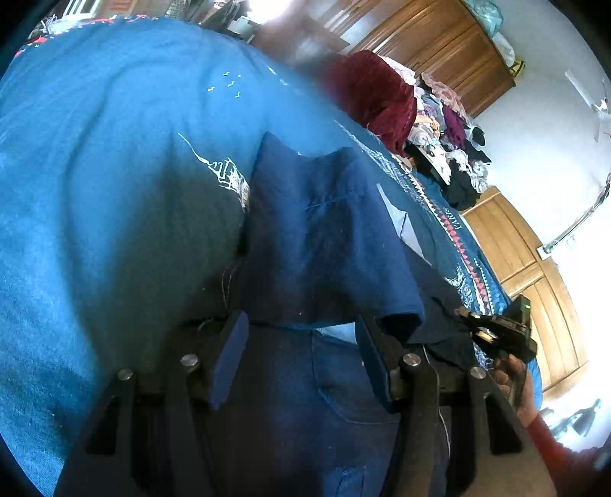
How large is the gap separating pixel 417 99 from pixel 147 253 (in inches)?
73.36

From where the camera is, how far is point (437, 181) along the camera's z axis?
1361mm

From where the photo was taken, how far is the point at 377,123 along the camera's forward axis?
4.007 ft

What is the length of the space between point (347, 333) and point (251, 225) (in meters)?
0.105

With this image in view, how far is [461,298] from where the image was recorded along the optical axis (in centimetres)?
51.9

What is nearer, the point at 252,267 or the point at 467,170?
the point at 252,267

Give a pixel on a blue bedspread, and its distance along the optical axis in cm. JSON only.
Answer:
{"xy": [114, 172], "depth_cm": 10.4}

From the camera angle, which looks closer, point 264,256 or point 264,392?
point 264,392

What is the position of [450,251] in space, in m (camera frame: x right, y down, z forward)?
(0.491, -0.008, 0.666)

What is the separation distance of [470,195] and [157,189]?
6.030 ft

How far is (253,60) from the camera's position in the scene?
18.01 inches

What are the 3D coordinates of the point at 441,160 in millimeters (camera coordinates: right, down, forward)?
(991, -660, 1359)

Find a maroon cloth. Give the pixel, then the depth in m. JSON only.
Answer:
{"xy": [374, 99], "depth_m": 1.148}

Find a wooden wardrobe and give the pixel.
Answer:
(438, 41)

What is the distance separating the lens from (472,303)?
540 mm

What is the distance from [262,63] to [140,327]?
28.44 inches

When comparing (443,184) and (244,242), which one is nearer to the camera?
(244,242)

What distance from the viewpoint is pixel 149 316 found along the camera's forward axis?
0.298 feet

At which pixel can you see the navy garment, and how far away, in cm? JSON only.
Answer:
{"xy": [325, 237], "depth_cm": 18.1}

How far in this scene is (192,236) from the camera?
0.431ft

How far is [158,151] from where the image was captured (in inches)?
5.44
